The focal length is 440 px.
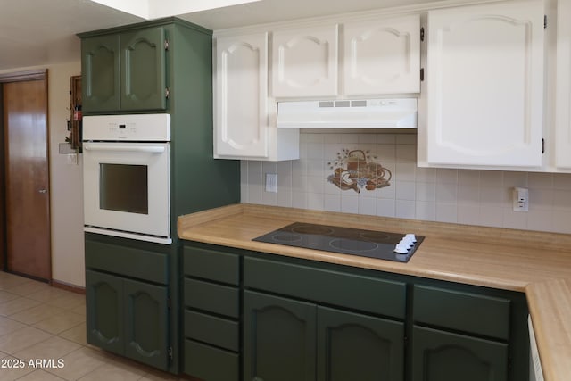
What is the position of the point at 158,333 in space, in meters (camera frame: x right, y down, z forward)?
(-0.73, 0.82, 2.55)

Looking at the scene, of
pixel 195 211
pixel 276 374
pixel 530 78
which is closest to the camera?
pixel 530 78

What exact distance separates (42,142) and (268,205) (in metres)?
2.42

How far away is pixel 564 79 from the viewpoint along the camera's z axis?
1.84 m

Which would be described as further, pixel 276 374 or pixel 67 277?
pixel 67 277

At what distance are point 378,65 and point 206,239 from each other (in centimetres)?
125

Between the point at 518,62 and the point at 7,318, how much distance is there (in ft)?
12.6

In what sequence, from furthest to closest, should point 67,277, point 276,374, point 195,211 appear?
1. point 67,277
2. point 195,211
3. point 276,374

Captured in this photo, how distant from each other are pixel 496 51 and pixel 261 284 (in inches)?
59.6

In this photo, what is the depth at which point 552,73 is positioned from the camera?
6.12 ft

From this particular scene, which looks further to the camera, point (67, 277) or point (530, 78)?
point (67, 277)

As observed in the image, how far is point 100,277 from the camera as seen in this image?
8.97 ft

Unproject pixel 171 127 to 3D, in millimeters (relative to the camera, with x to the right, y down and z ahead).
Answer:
(-618, -344, 2410)

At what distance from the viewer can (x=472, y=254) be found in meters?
2.05

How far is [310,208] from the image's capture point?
2.81 meters

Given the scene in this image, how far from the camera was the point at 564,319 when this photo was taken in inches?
51.8

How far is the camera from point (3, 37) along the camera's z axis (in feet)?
9.24

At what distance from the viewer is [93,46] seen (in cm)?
265

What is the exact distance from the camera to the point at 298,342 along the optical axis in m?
2.15

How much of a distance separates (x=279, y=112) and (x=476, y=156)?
104 centimetres

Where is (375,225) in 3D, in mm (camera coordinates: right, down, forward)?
(524, 203, 2596)

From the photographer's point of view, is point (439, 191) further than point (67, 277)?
No

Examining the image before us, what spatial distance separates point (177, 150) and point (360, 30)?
115cm
